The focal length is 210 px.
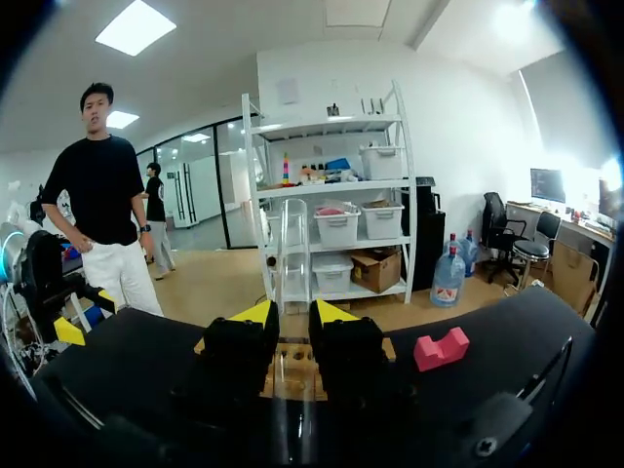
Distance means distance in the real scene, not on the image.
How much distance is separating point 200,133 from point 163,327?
12.414 ft

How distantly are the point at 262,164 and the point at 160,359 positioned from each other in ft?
5.60

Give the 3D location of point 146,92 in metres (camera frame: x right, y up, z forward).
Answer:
(-2.170, 1.918, 1.832)

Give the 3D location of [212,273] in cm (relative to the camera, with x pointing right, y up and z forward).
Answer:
(-118.7, -63.8, 258.3)

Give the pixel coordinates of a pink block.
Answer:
[441,347]

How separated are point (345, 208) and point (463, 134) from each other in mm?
1633

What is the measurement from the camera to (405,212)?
5.246 feet

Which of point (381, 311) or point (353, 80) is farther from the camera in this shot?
point (353, 80)

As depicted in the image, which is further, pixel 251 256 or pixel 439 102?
pixel 251 256

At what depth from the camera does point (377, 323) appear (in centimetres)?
131.0

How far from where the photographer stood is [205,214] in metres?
3.64

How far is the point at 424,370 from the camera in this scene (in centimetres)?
20.1

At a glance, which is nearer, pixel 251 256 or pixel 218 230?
pixel 251 256

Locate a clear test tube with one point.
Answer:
(293, 255)

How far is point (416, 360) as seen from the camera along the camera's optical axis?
0.729 feet

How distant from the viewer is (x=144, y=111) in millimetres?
2348

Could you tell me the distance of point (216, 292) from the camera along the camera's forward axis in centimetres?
205.3

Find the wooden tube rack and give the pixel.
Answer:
(293, 367)

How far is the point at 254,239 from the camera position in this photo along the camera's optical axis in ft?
11.52

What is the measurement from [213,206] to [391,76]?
343.5cm
